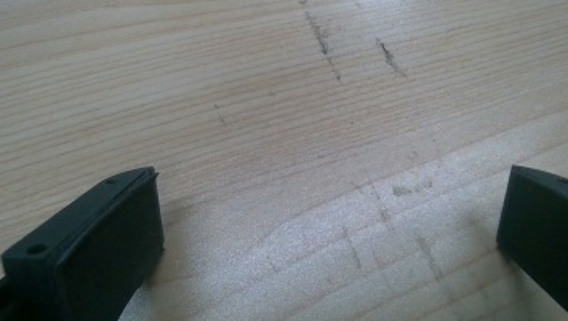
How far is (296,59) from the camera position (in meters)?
0.125

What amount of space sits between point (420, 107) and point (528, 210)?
5.0 cm

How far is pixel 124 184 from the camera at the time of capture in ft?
0.241

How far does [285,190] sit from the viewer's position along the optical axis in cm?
10.3

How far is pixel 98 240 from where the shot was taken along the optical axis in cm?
6.1

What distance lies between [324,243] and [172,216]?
44 mm

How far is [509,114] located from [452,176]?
33 mm

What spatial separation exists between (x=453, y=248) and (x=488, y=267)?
0.010m

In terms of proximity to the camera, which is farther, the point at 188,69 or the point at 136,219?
the point at 188,69

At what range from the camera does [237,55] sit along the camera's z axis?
0.416ft

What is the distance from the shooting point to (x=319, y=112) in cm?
11.5

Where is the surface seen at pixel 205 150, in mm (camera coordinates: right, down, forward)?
(-25, -3, 110)

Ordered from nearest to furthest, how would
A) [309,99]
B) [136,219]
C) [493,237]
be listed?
[136,219] → [493,237] → [309,99]

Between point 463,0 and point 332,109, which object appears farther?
point 463,0

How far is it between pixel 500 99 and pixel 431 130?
0.093ft

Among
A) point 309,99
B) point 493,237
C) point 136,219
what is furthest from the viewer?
point 309,99

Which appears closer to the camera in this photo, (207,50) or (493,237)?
(493,237)

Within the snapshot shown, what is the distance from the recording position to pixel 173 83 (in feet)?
0.399

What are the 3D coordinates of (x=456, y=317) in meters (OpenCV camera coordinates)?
(0.044, 0.040, 0.087)

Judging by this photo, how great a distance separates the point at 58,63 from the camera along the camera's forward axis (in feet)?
0.417

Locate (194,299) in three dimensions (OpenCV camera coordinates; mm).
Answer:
(-23, 36, 91)

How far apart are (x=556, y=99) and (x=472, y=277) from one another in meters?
0.071

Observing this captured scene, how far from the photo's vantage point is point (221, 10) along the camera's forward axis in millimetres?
137
